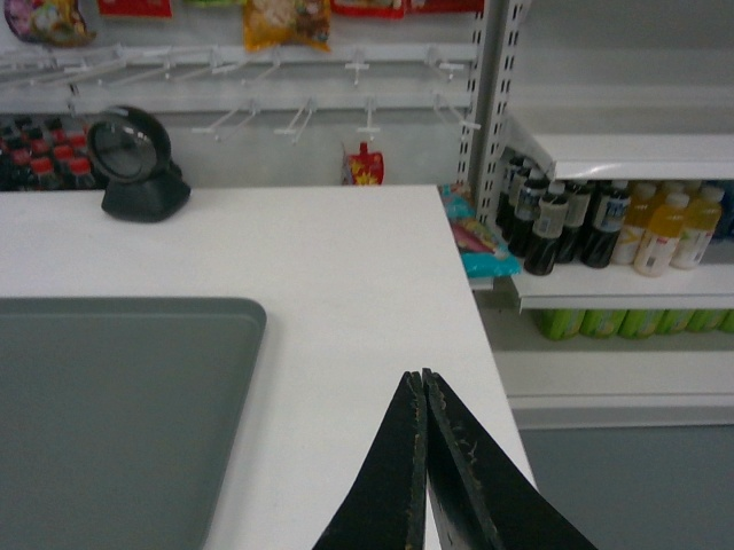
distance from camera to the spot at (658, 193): 95.2 cm
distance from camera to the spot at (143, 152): 54.1 cm
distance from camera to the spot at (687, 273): 101.4 cm
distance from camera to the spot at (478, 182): 115.9 cm
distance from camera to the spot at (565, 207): 91.6 cm
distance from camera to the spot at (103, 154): 55.4 cm
